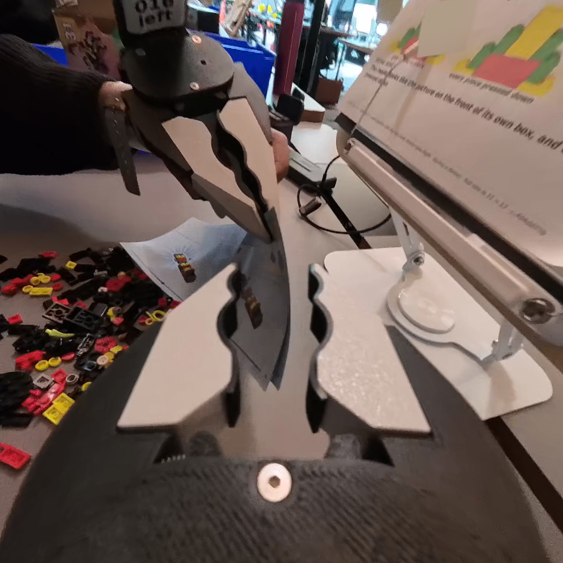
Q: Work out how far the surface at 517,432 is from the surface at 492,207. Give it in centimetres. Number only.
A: 20.1
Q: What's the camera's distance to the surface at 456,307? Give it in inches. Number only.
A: 12.8
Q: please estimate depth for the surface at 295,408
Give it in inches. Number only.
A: 8.6
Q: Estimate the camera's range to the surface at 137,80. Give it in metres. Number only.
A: 0.182
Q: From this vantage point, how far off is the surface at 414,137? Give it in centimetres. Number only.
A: 20.8
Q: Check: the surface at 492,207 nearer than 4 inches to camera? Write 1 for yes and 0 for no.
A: 0
